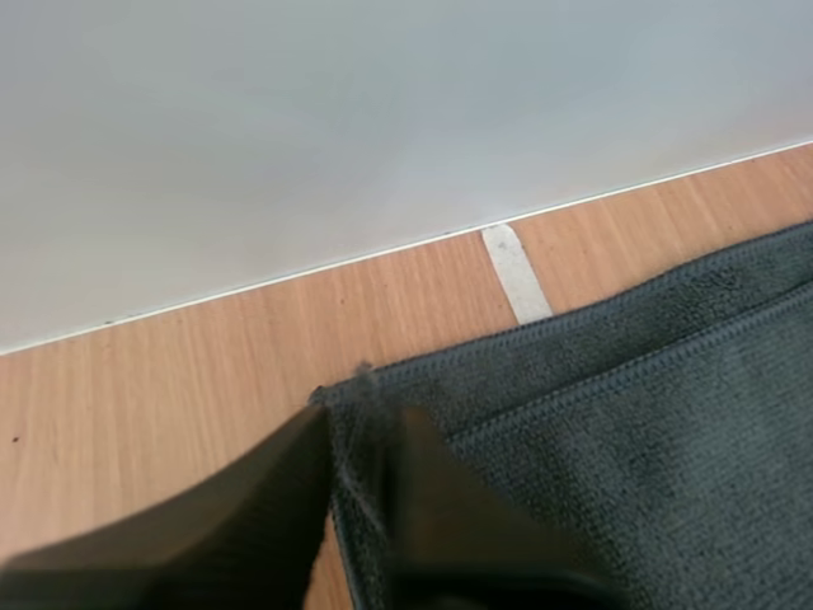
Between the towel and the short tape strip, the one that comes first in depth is the towel.
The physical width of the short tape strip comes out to 0.4 in.
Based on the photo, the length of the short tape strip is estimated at 1.3 in.
